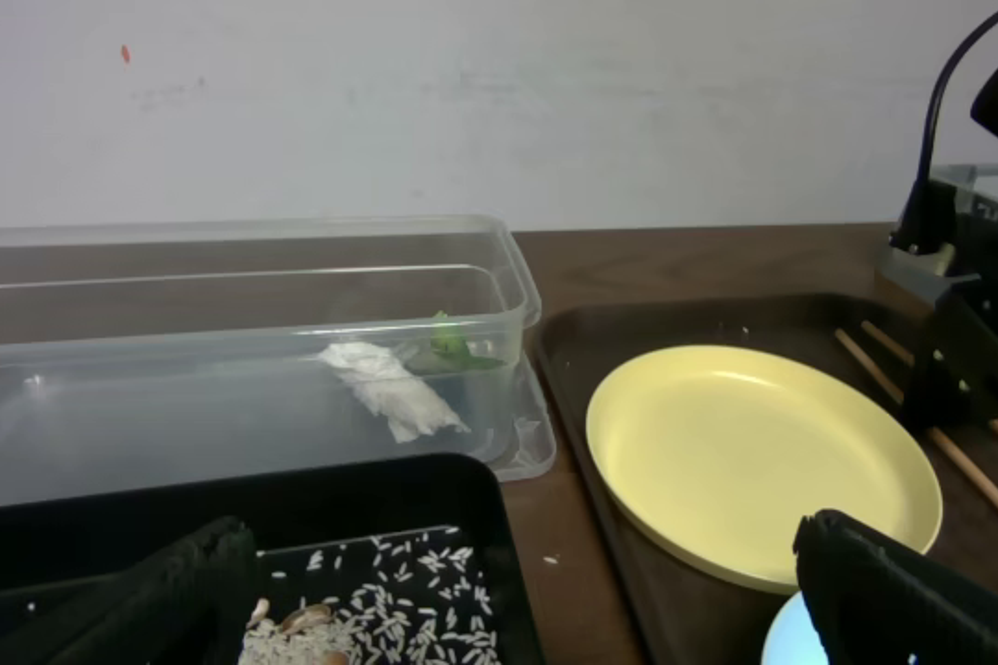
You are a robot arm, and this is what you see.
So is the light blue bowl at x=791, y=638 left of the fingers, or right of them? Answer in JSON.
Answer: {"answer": "right"}
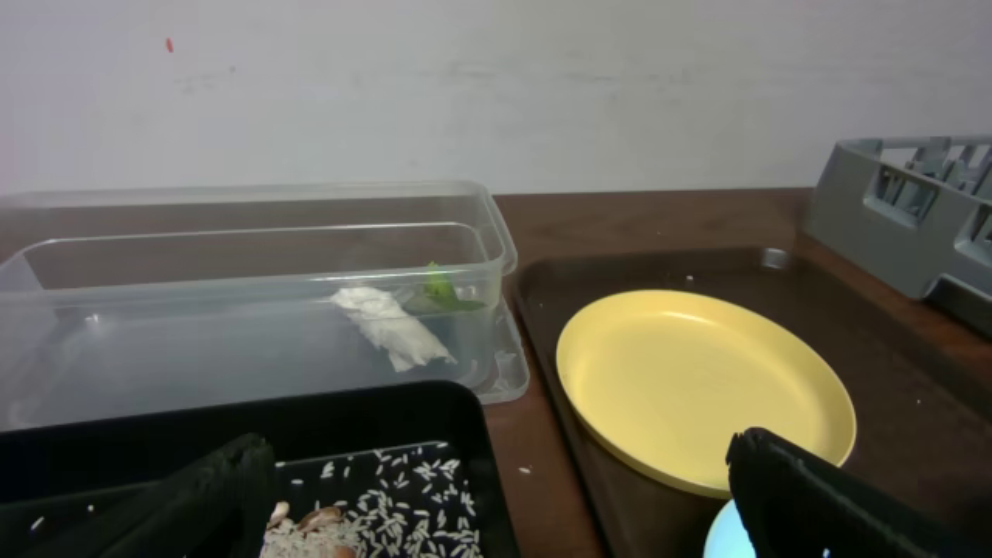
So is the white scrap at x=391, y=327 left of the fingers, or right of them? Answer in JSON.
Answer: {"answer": "left"}
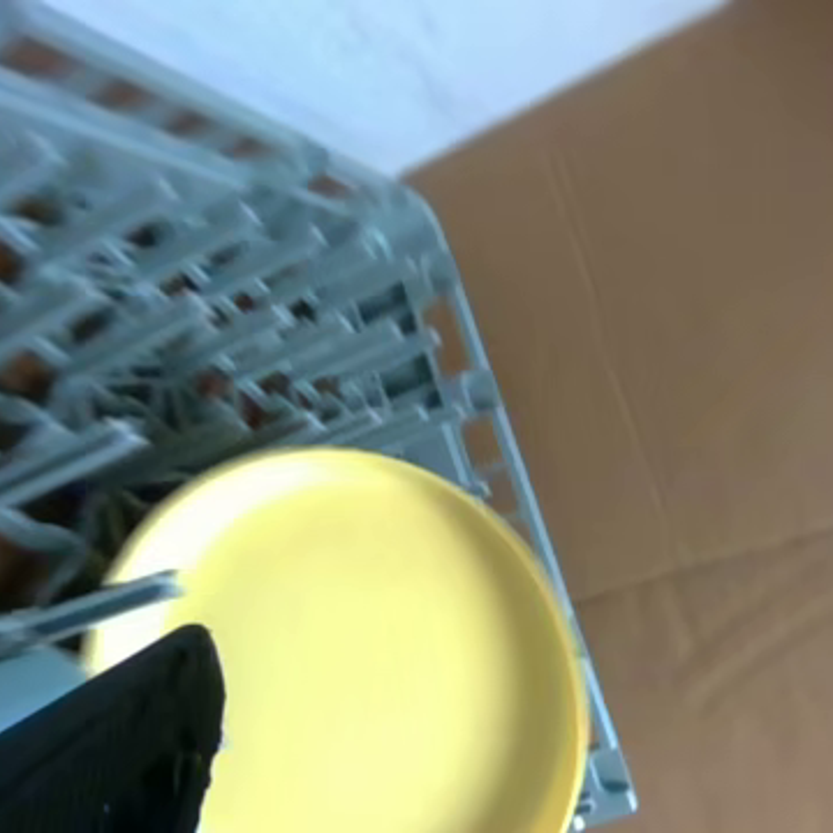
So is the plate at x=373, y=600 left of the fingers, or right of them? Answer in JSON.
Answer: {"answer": "left"}
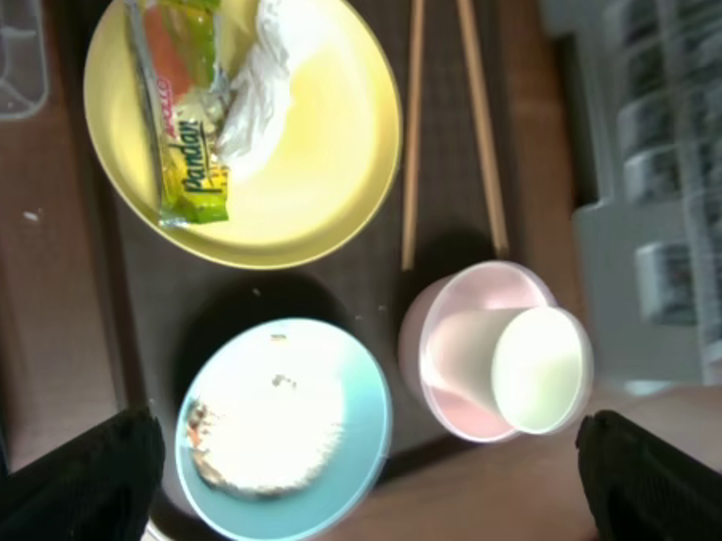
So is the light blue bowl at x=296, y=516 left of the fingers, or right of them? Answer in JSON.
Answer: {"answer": "left"}
